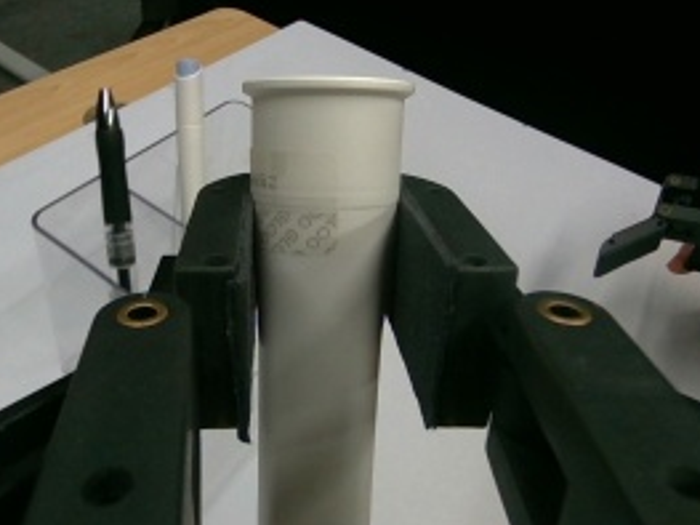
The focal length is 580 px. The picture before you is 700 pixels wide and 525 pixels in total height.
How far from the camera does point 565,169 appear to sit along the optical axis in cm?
50.9

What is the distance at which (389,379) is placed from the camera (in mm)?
326

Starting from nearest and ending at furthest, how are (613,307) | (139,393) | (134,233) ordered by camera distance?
1. (139,393)
2. (134,233)
3. (613,307)

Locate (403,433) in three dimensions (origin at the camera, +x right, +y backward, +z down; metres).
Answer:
(0.026, -0.305, 0.088)

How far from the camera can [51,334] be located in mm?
289

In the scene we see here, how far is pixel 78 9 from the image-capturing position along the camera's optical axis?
1.839 metres

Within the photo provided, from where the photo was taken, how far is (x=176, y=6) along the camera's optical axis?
1.422m

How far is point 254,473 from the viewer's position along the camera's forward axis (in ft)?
0.888

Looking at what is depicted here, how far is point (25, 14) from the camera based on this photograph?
5.739 feet

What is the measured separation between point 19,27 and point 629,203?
186.3cm

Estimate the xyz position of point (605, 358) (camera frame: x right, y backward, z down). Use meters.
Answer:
(0.029, -0.071, 0.011)

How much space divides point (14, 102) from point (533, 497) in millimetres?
494

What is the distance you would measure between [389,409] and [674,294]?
0.242 m

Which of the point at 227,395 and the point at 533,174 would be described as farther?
the point at 533,174

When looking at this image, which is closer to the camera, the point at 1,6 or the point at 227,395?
the point at 227,395

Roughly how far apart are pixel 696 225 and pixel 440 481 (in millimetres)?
195

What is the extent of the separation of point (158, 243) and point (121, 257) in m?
0.017

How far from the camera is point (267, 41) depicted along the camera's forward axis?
0.556 metres

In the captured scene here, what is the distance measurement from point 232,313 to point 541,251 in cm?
38.3

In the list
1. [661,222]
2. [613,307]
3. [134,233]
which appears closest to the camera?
[134,233]

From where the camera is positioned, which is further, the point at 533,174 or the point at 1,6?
the point at 1,6

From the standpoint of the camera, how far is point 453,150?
49.4 cm

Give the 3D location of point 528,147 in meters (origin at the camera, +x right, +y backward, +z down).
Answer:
(0.153, -0.522, -0.100)
